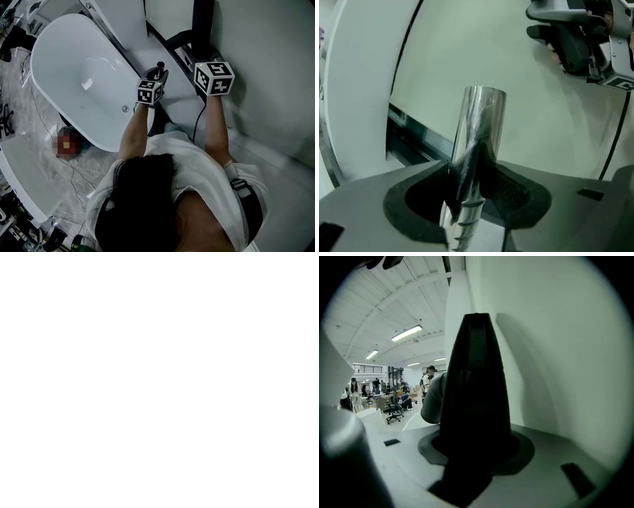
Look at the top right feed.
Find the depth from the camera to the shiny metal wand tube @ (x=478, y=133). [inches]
Around 3.3 inches.
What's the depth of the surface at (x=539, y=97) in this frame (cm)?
Maybe 17.2 centimeters.
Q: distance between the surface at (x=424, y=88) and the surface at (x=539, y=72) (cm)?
About 24.6 centimeters.
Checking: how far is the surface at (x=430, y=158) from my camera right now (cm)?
About 53.1 centimeters.
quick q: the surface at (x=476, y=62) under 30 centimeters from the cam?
yes
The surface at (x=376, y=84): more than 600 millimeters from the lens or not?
no
